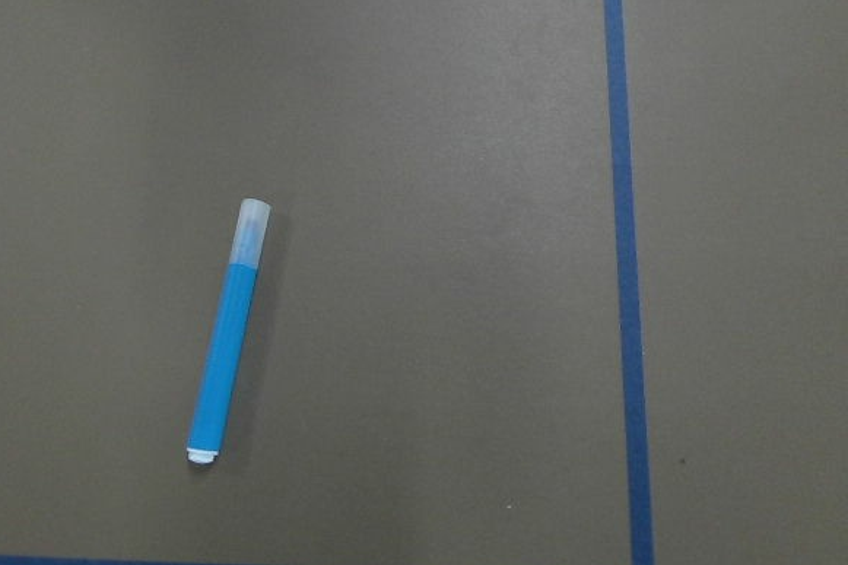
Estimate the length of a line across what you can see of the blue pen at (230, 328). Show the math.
Real size ≈ 13.4 cm
Endpoints: (200, 464), (259, 200)
Size in pixels = √((259 - 200)² + (464 - 200)²) = 271 px
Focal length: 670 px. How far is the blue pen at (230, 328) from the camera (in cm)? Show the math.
Distance from the camera = focal length · real size / size in pixels = 670 · 13.4 / 271 = 33.1 cm
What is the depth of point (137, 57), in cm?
39.3
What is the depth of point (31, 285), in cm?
36.0
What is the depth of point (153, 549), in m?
0.322
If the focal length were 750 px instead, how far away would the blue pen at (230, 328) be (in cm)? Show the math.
Distance from the camera = focal length · real size / size in pixels = 750 · 13.4 / 271 = 37.1 cm
